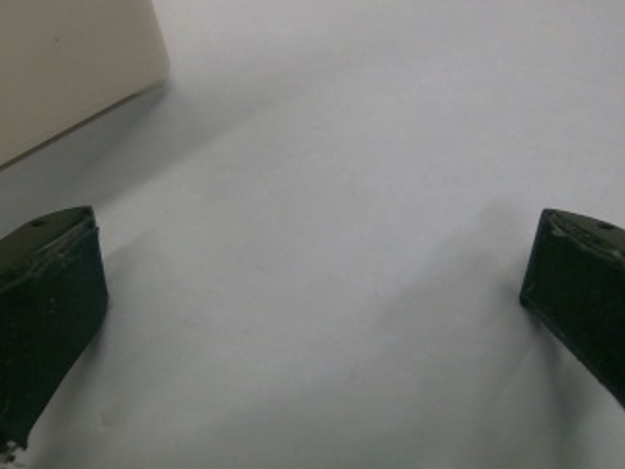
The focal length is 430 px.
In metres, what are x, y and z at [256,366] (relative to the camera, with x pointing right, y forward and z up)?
(-0.012, 0.090, -0.028)

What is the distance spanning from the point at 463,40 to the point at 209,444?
5.15 inches

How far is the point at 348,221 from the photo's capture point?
0.344 feet

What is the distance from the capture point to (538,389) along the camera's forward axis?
0.305 feet

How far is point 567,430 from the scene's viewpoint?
90 millimetres

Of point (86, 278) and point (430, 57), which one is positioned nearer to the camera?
point (86, 278)

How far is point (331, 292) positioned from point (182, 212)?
4.1cm

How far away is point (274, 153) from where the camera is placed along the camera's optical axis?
11.1cm

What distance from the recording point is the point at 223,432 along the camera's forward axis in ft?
0.279

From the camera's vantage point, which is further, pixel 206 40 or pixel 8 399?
pixel 206 40

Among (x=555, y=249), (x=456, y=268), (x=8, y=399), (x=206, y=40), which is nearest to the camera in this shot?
(x=8, y=399)

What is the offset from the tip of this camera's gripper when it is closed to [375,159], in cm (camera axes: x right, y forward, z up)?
(1.4, 0.0, 2.2)

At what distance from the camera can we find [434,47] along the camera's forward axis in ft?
0.426

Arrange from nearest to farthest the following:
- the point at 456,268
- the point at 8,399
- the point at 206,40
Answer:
the point at 8,399 < the point at 456,268 < the point at 206,40

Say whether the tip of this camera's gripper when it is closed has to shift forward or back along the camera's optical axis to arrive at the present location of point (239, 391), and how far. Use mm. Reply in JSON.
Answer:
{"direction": "back", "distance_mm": 24}

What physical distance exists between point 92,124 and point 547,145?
12.3 centimetres

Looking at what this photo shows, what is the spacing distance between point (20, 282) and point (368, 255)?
0.070 meters

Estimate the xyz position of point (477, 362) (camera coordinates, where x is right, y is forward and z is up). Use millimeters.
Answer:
(36, 94, -28)

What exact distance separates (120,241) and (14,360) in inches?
1.72

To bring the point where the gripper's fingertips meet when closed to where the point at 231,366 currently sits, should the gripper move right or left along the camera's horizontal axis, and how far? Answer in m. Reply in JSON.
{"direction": "left", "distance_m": 0.020}

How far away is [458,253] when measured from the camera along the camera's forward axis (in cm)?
10.4

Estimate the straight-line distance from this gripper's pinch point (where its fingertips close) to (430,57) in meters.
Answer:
0.065

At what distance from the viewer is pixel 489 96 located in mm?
124

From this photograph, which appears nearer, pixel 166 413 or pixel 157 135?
pixel 166 413

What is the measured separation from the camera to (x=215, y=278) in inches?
3.82

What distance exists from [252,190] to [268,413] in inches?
2.05

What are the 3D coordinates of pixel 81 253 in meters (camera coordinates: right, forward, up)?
(-0.041, 0.073, -0.003)
